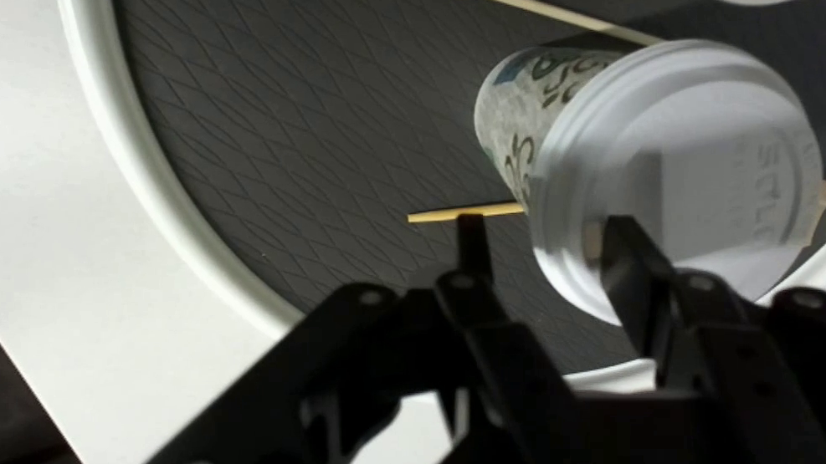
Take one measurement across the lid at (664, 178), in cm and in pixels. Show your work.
Real span ≈ 8.2 cm
Edge pixels: (530, 202), (818, 151)
Span in pixels = √((818 − 530)² + (202 − 151)²) = 292 px
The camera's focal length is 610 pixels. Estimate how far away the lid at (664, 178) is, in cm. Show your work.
Distance = focal length × real span ÷ span in pixels = 610 × 8.2 ÷ 292 = 17.1 cm
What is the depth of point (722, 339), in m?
0.100
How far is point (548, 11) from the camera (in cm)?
27.0
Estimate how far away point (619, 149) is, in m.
0.165
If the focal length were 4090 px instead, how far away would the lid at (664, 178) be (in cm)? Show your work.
Distance = focal length × real span ÷ span in pixels = 4090 × 8.2 ÷ 292 = 114.9 cm
